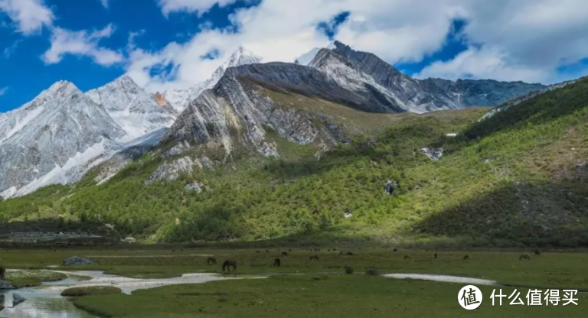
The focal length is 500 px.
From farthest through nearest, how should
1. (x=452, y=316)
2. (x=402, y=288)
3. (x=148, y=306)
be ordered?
(x=402, y=288) > (x=148, y=306) > (x=452, y=316)

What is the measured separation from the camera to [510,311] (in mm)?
43656

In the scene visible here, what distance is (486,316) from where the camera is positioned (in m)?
41.7

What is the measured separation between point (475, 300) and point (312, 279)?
30.0 metres

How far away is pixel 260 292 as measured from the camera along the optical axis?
5978cm

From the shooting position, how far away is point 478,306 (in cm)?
4597

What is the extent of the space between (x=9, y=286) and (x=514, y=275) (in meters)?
69.1

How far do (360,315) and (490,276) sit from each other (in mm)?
38196

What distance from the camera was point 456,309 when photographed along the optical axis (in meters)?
45.1

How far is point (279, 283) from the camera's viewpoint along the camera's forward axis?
6888 centimetres

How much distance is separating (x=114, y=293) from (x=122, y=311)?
531 inches

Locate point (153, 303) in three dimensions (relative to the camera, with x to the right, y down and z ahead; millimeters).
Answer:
(-14424, 14817, 51750)

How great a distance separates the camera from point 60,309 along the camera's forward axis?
49.0 metres

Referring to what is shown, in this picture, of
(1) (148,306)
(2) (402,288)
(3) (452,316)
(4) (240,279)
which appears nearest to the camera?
(3) (452,316)

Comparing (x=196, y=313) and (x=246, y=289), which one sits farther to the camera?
(x=246, y=289)

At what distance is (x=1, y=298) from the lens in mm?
56188

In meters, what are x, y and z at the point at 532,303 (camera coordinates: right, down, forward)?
(22.42, 13.64, 47.38)

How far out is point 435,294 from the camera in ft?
181

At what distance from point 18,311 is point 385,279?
46366 mm

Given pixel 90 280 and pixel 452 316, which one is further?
pixel 90 280

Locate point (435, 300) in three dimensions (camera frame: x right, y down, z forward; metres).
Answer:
(14.36, 14.36, 51.25)

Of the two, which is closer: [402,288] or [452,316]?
[452,316]

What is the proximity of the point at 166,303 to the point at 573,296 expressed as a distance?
41459 mm
